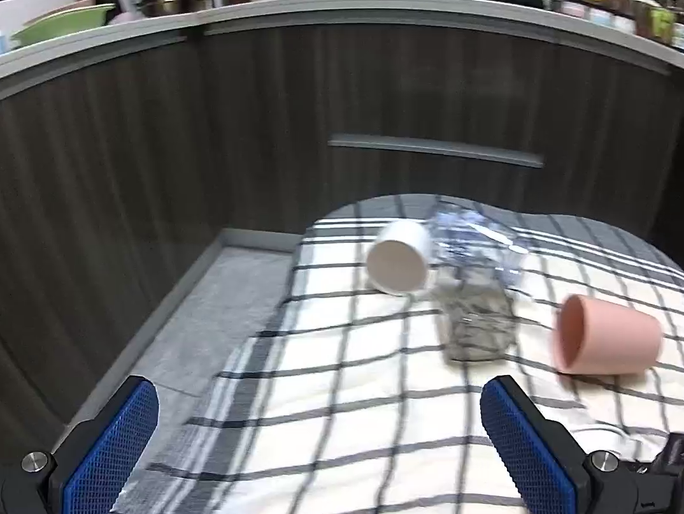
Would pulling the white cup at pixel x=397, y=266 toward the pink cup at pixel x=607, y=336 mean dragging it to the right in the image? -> yes
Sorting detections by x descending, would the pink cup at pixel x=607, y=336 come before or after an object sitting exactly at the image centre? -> before
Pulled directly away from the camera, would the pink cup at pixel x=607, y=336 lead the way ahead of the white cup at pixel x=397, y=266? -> no
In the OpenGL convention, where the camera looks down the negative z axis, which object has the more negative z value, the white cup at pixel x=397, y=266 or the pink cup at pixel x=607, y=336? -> the white cup
